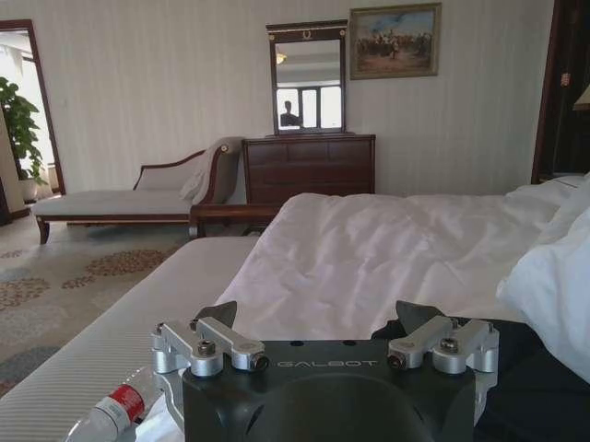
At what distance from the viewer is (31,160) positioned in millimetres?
4864

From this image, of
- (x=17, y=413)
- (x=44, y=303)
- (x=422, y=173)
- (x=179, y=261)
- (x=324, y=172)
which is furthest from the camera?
(x=422, y=173)

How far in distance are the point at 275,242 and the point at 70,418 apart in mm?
577

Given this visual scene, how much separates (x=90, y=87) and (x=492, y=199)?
3.84m

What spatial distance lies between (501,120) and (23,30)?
4746 millimetres

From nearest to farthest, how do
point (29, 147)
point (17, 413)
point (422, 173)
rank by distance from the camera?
1. point (17, 413)
2. point (422, 173)
3. point (29, 147)

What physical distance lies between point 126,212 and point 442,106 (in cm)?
305.4

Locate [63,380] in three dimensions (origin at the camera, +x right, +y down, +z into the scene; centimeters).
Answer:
(-49.8, 33.0, 76.8)

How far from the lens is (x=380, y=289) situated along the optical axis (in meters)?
0.73

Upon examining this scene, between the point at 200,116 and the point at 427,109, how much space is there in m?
2.22

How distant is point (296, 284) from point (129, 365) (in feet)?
1.42

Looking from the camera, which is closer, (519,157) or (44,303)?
(44,303)

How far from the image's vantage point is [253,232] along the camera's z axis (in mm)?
3253

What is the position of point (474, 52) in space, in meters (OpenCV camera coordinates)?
(1.625, -1.597, 3.305)

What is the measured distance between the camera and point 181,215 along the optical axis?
3107 mm

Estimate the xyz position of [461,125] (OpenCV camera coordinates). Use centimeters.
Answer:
(158.1, -96.6, 347.8)

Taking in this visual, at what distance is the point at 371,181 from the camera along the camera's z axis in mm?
3193

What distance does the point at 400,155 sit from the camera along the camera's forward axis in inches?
141.57

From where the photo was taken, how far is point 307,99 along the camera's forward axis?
11.449 ft

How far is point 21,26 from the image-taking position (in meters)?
3.56

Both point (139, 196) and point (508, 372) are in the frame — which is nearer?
point (508, 372)

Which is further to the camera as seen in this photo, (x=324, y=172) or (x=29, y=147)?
(x=29, y=147)

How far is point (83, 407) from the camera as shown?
69.1 cm
